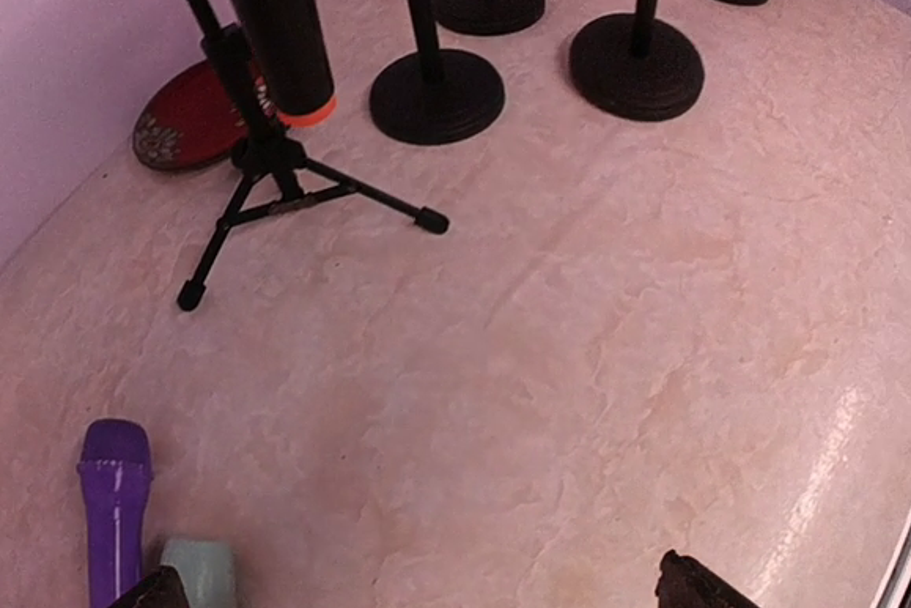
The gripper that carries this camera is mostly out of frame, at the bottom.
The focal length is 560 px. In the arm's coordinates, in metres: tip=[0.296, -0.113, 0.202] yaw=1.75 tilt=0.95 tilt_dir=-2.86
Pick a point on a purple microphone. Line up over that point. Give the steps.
Purple microphone: at (117, 471)
Going straight down, the gripper lands at: (481, 595)
Gap right in the picture ≈ -0.198 m
Gap up in the picture ≈ 0.060 m
Picture right, in the arm's axes = (cos(yaw), sin(yaw)) = (cos(1.75), sin(1.75)) = (-0.178, 0.984)
Picture up, in the arm's axes = (-sin(yaw), cos(yaw)) = (-0.984, -0.178)
Move = gap right × picture right + gap up × picture up = -0.198 × (-0.178, 0.984) + 0.060 × (-0.984, -0.178) = (-0.024, -0.206) m
Goal = tip + move = (0.296, -0.113) + (-0.024, -0.206) = (0.272, -0.319) m
Distance to move = √((-0.024)² + (-0.206)²) = 0.207 m
Lined up already (within 0.02 m)? 0.207 ≥ 0.02, so no
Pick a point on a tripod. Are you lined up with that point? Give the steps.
Tripod: at (269, 153)
Going straight down, the gripper lands at: (481, 595)
Gap right in the picture ≈ -0.108 m
Gap up in the picture ≈ 0.250 m
Picture right, in the arm's axes = (cos(yaw), sin(yaw)) = (cos(1.75), sin(1.75)) = (-0.178, 0.984)
Picture up, in the arm's axes = (-sin(yaw), cos(yaw)) = (-0.984, -0.178)
Move = gap right × picture right + gap up × picture up = -0.108 × (-0.178, 0.984) + 0.250 × (-0.984, -0.178) = (-0.227, -0.151) m
Goal = tip + move = (0.296, -0.113) + (-0.227, -0.151) = (0.069, -0.264) m
Distance to move = √((-0.227)² + (-0.151)²) = 0.273 m
Lined up (within 0.02 m)? 0.273 ≥ 0.02, so no
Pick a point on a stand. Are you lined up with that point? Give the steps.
Stand: at (638, 70)
Going straight down, the gripper lands at: (481, 595)
Gap right in the picture ≈ 0.159 m
Gap up in the picture ≈ 0.362 m
Picture right, in the arm's axes = (cos(yaw), sin(yaw)) = (cos(1.75), sin(1.75)) = (-0.178, 0.984)
Picture up, in the arm's axes = (-sin(yaw), cos(yaw)) = (-0.984, -0.178)
Move = gap right × picture right + gap up × picture up = 0.159 × (-0.178, 0.984) + 0.362 × (-0.984, -0.178) = (-0.385, 0.092) m
Goal = tip + move = (0.296, -0.113) + (-0.385, 0.092) = (-0.089, -0.021) m
Distance to move = √((-0.385)² + 0.092²) = 0.396 m
Lined up (within 0.02 m)? 0.396 ≥ 0.02, so no
